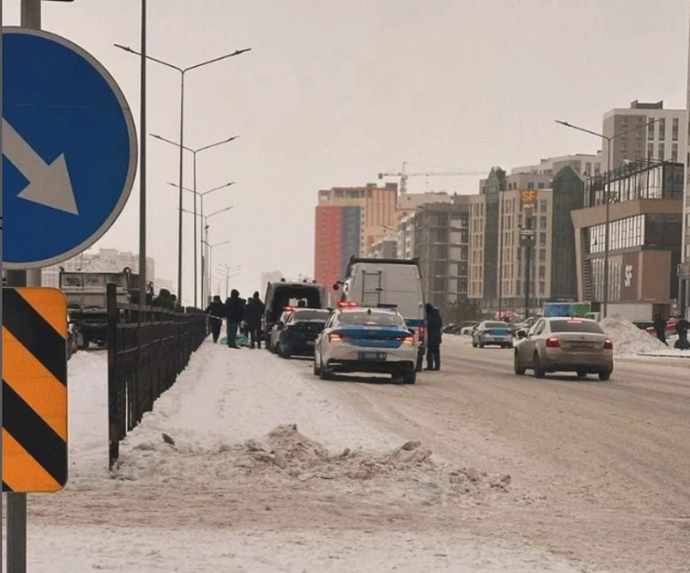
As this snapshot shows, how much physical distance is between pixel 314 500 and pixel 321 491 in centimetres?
48

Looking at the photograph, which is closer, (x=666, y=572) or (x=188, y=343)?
(x=666, y=572)

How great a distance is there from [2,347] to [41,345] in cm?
13

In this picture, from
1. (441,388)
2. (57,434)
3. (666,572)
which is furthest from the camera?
(441,388)

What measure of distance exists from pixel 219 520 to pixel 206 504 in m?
0.70

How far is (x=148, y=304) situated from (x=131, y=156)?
11.3 metres

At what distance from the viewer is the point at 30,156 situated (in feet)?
15.3

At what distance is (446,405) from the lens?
20.0 meters

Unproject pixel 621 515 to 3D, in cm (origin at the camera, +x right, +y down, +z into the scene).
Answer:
(195, 161, 902)

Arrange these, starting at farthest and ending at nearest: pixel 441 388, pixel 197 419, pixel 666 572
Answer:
pixel 441 388 → pixel 197 419 → pixel 666 572

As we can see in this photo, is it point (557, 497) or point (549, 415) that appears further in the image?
point (549, 415)

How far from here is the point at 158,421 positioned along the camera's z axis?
13.4 meters

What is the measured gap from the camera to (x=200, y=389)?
20031 millimetres

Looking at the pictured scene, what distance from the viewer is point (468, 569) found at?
6730 millimetres

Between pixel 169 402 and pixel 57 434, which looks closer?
pixel 57 434

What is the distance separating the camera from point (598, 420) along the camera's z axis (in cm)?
1734

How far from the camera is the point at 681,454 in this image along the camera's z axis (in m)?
13.1

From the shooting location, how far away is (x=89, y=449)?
11.4 meters

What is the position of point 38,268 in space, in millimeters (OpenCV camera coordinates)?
(-1204, -69, 5035)

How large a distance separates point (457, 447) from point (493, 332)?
57055mm

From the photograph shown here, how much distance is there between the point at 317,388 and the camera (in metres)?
23.0

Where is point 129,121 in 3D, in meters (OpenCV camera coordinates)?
(-0.84, -0.64, 4.98)

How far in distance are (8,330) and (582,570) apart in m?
3.64
